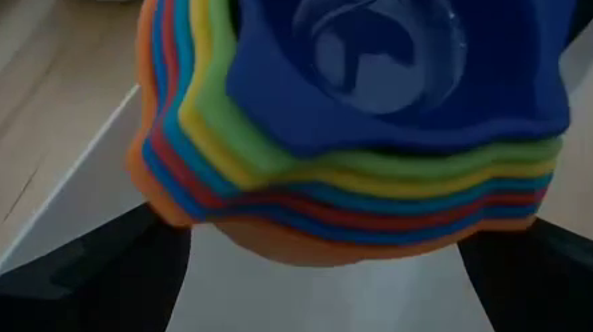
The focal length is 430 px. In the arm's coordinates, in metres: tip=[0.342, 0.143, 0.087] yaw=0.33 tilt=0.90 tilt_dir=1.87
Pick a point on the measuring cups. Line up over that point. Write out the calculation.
Measuring cups: pixel (358, 94)
Where the gripper would land: (311, 291)
Gap right in the picture ~ 0.001 m
Gap up in the picture ~ 0.009 m
Picture right, in the arm's axes = (cos(yaw), sin(yaw)) = (cos(0.33), sin(0.33)) = (0.946, 0.324)
Picture up, in the arm's axes = (-sin(yaw), cos(yaw)) = (-0.324, 0.946)
Move = gap right * picture right + gap up * picture up = 0.001 * (0.946, 0.324) + 0.009 * (-0.324, 0.946) = (-0.002, 0.009) m
Goal = tip + move = (0.342, 0.143) + (-0.002, 0.009) = (0.340, 0.152) m
Length of the move = sqrt((-0.002)**2 + 0.009**2) = 0.009 m
Lined up to begin with (within 0.02 m)? 0.009 < 0.02, so yes
